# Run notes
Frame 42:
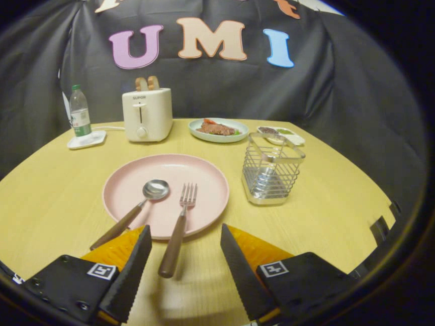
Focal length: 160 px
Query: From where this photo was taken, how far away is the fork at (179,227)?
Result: 169 millimeters.
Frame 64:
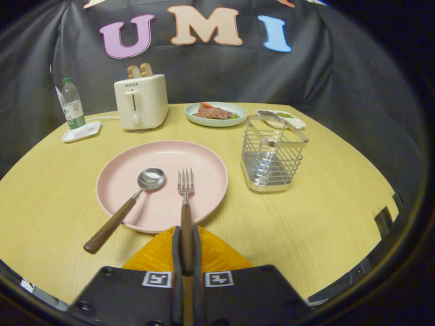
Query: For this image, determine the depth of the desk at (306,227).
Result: 198 millimeters.
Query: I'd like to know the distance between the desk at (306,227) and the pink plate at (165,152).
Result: 305 millimeters.
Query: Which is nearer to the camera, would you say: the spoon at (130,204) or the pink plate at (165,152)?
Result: The spoon.
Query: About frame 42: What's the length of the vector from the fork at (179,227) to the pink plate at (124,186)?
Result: 161 millimeters.
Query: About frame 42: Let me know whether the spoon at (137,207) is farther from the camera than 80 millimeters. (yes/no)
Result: Yes.
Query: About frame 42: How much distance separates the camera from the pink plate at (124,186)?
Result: 264 millimeters.
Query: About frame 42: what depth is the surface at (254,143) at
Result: 258 millimeters.
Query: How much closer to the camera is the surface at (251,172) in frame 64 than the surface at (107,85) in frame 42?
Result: 401 millimeters.
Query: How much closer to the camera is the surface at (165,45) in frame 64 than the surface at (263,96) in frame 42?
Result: 241 millimeters.
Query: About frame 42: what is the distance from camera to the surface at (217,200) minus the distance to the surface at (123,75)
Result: -393 millimeters.
